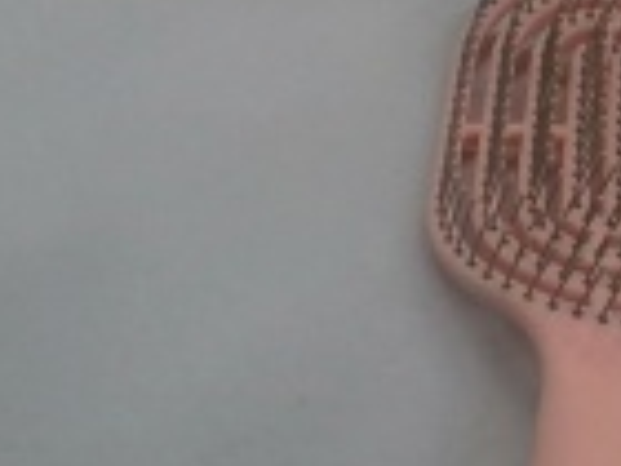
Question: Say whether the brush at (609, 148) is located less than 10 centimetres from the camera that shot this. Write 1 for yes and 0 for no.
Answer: 0

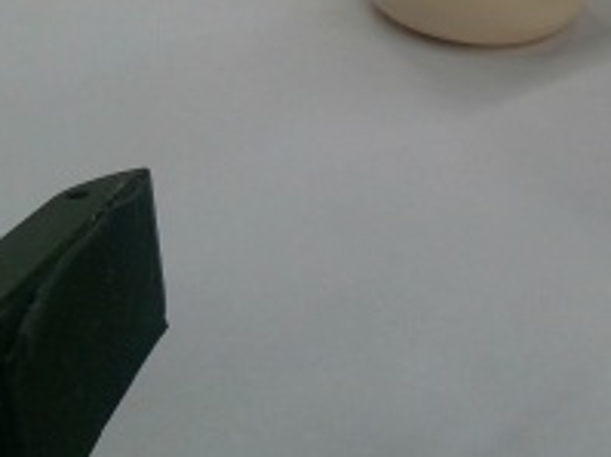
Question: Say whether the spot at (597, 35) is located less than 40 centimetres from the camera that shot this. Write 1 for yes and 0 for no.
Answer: 1

